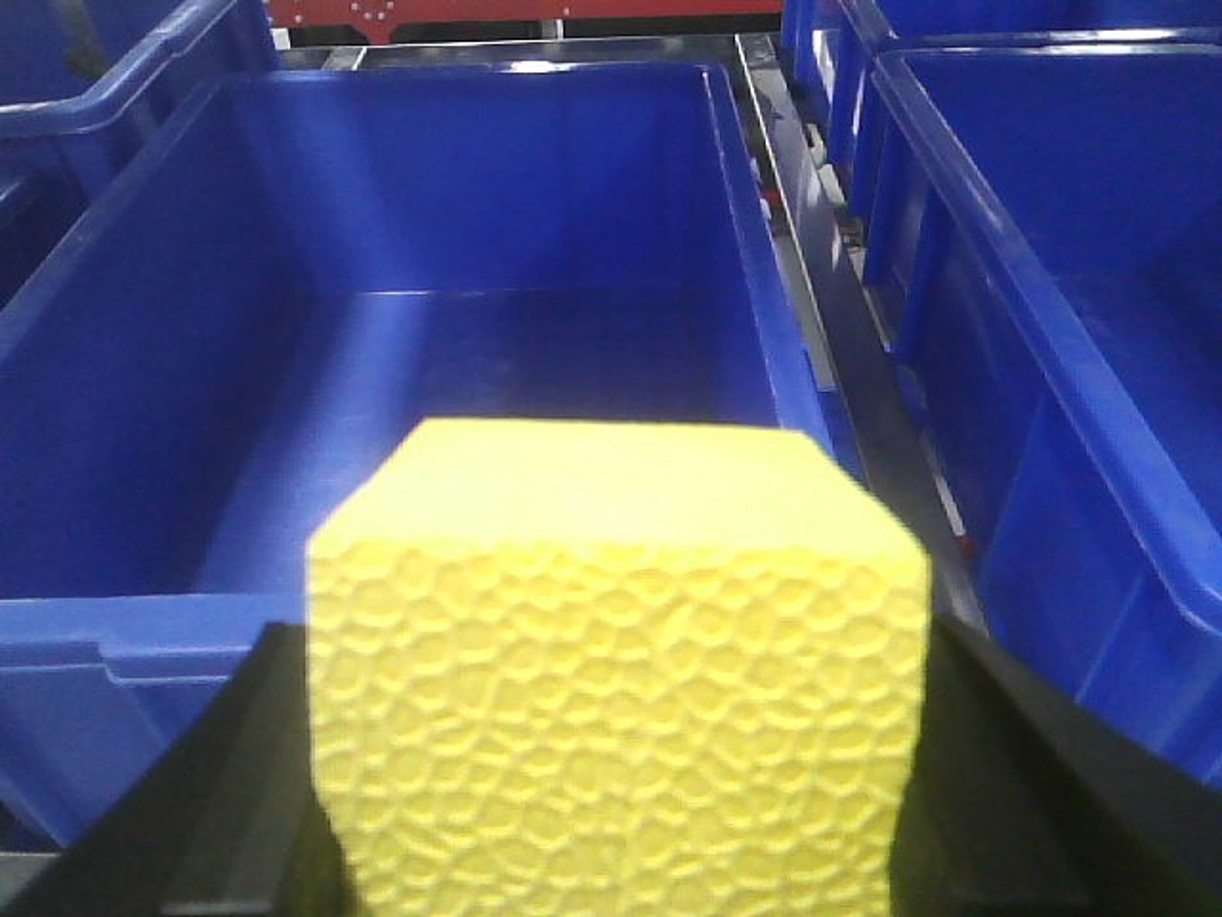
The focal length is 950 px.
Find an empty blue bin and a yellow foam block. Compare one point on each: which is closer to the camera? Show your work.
Empty blue bin: pixel (480, 365), depth ≈ 67.4 cm
Yellow foam block: pixel (621, 669), depth ≈ 8.0 cm
Comparison: 8.0 < 67.4
Answer: yellow foam block
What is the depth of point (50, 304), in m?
0.437
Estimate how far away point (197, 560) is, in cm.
53.4
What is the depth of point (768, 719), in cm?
8.1
